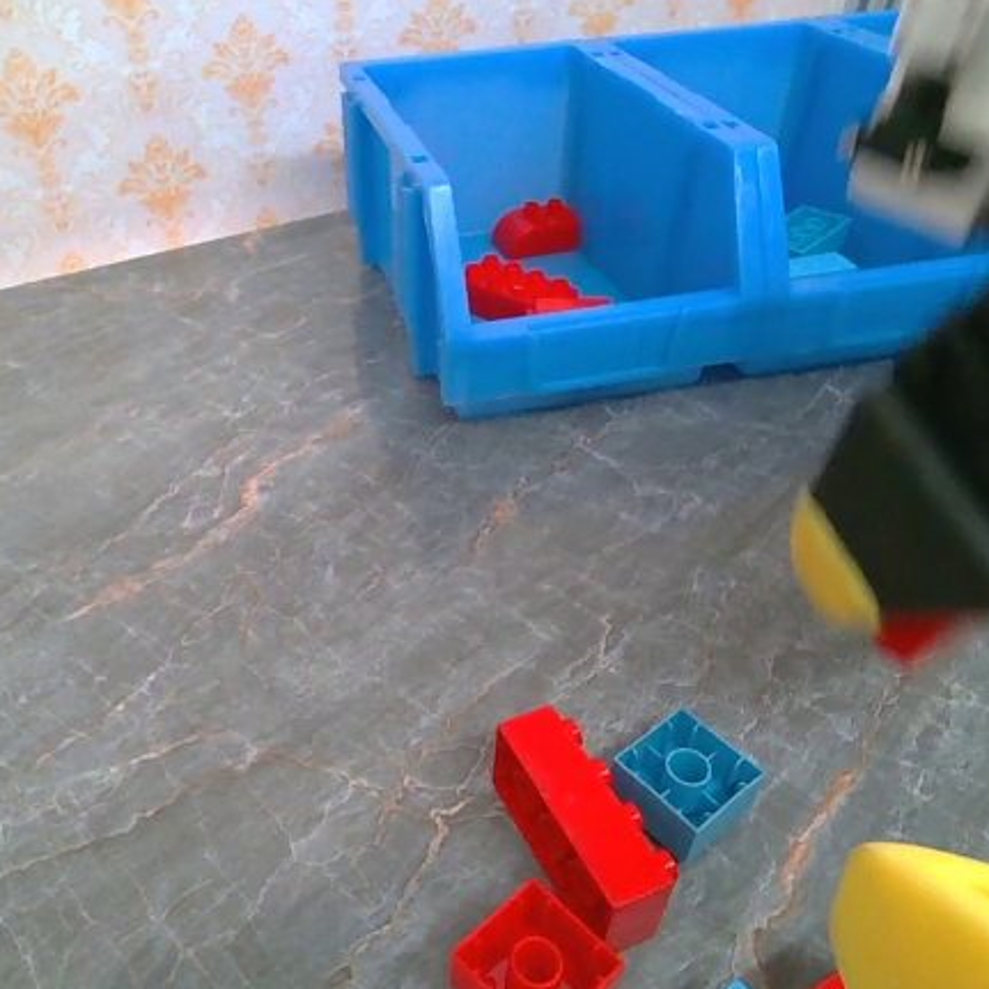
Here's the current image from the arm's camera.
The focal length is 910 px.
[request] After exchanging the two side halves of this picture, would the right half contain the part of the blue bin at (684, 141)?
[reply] No
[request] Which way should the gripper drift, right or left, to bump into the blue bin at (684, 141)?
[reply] Right
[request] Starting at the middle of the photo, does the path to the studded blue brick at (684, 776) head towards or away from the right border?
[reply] Towards
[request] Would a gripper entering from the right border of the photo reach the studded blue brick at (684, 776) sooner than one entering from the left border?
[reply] Yes
